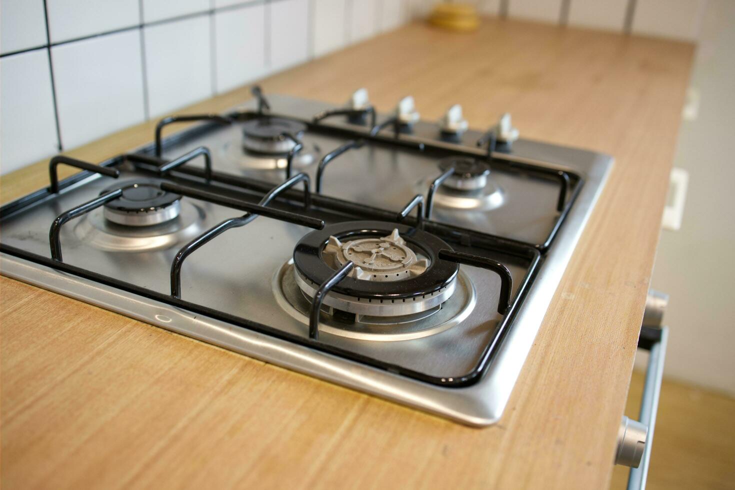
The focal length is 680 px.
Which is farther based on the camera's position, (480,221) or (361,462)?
(480,221)

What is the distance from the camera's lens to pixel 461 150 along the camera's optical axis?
1.01m

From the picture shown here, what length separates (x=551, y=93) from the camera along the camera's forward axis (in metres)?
1.37

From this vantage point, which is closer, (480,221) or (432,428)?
(432,428)

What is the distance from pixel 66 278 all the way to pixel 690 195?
199cm

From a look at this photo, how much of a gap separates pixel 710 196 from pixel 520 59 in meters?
0.88

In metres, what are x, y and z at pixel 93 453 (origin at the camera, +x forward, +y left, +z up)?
(0.43, 0.17, -0.13)

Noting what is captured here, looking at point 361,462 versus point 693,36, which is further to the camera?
point 693,36

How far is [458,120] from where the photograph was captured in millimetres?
1066

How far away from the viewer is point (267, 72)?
1.35 metres

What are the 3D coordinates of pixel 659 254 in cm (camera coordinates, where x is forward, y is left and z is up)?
(220, -94, -3)

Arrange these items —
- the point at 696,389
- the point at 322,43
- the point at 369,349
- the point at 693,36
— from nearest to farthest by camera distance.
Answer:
the point at 369,349
the point at 322,43
the point at 693,36
the point at 696,389

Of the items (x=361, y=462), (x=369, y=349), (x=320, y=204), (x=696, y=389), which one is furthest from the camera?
(x=696, y=389)

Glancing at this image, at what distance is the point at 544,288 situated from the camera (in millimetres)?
625

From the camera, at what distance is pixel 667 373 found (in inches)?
91.7

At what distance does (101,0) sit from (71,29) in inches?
2.6

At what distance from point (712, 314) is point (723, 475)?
55 cm

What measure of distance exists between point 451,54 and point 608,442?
1.31 meters

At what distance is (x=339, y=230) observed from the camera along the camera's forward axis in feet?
2.15

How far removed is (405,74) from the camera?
1.43m

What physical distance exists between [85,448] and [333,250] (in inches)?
10.6

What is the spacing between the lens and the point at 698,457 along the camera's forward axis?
6.30 ft

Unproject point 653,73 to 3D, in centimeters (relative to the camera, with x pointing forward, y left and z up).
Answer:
(156, -65, 39)
